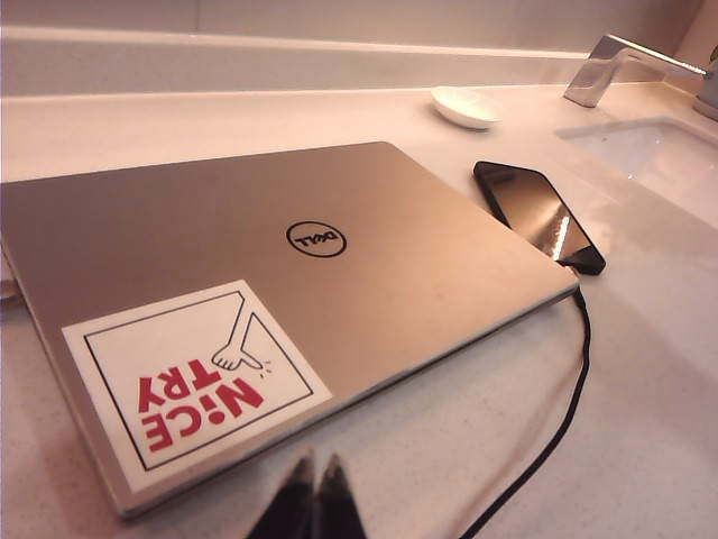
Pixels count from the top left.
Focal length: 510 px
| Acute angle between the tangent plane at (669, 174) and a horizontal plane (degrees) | 0 |
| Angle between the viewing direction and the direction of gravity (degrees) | 53 |
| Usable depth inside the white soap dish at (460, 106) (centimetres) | 1.4 |
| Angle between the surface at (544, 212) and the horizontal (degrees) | 0 |
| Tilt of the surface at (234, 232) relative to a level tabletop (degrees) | 0 |
